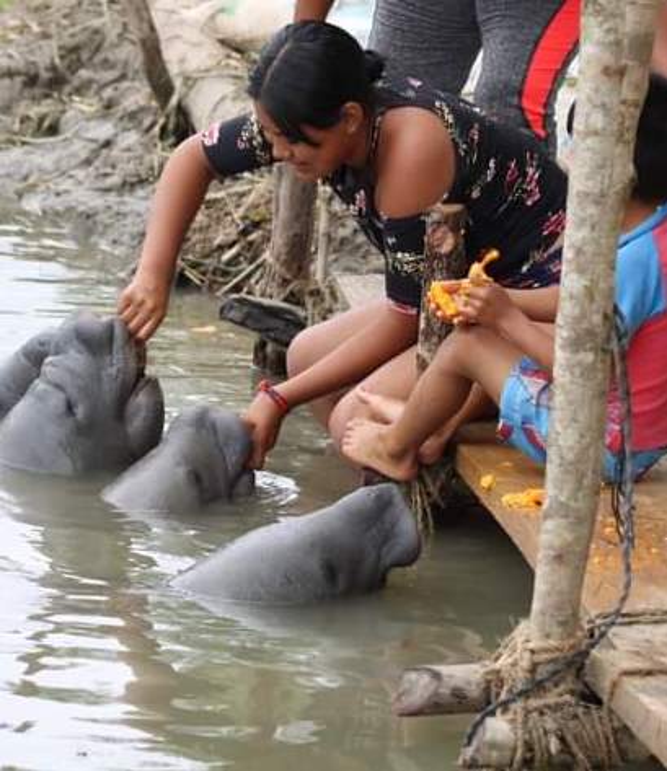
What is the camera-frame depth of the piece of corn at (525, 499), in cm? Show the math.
Opposite edges: (501, 498), (544, 498)
Physical size across the view ≈ 9.5 cm
Apparent size = 544 − 501 = 43 px
Focal length ≈ 3640 px
Distance = focal length × physical size ÷ apparent size = 3640 × 9.5 ÷ 43 = 804.2 cm
